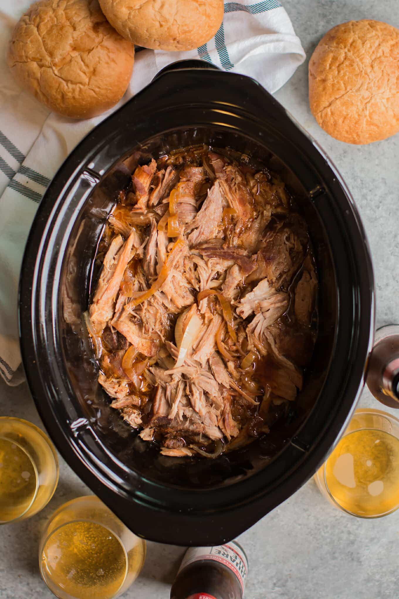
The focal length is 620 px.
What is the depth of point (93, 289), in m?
0.507
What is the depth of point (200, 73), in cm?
43.2
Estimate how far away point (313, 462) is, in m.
0.439
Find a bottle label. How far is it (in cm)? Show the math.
Position in the image: (221, 557)
Edge pixels: (182, 560), (247, 562)
Apparent size = √((247 - 182)² + (562 - 560)²) = 65 px
Physical size ≈ 6.0 cm
Distance = focal length · physical size / apparent size = 620 · 6.0 / 65 = 57.2 cm
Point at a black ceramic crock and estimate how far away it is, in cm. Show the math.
Position in the image: (69, 287)
Edge pixels: (184, 543), (195, 65)
Apparent size = √((195 - 184)² + (543 - 65)²) = 478 px
Physical size ≈ 34.5 cm
Distance = focal length · physical size / apparent size = 620 · 34.5 / 478 = 44.7 cm
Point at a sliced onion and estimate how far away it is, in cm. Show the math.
Position in the image: (161, 275)
Edge pixels: (130, 308), (183, 241)
Apparent size = √((183 - 130)² + (308 - 241)²) = 85 px
Physical size ≈ 6.7 cm
Distance = focal length · physical size / apparent size = 620 · 6.7 / 85 = 48.9 cm
